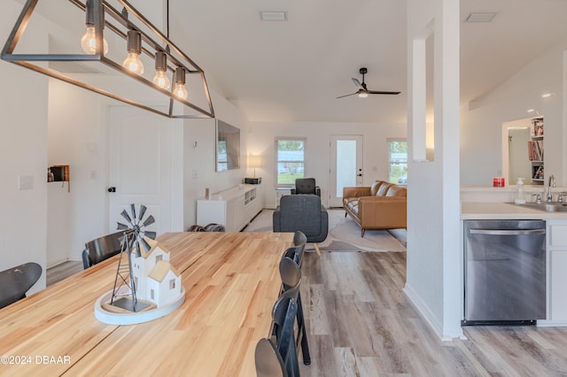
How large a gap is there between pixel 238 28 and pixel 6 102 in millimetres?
2921

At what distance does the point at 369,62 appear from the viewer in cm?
527

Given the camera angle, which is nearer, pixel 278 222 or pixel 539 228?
pixel 539 228

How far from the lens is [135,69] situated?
4.74 feet

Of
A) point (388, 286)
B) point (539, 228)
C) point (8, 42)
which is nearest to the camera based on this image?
point (8, 42)

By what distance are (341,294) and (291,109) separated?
5579 millimetres

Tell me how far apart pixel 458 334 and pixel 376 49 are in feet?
13.8

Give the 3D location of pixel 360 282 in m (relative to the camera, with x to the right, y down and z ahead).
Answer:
(0.82, 1.01, 3.29)

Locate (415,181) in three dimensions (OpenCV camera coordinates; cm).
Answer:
(123, -6, 288)

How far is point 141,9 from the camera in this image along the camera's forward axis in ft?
11.9

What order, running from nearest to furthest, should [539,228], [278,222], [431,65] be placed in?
1. [539,228]
2. [278,222]
3. [431,65]

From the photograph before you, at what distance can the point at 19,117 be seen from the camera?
8.15 feet

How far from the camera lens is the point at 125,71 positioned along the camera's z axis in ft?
3.98

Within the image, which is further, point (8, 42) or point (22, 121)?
point (22, 121)

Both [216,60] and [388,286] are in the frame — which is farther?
[216,60]

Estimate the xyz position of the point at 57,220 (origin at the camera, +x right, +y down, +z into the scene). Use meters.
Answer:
(-2.82, 0.40, 3.81)

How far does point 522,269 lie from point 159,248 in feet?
8.43

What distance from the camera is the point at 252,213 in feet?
22.2

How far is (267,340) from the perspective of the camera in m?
0.81

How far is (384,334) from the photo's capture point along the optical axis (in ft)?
7.52

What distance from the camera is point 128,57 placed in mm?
1407

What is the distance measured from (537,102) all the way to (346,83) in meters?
3.22

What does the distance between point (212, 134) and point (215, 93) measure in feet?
2.40
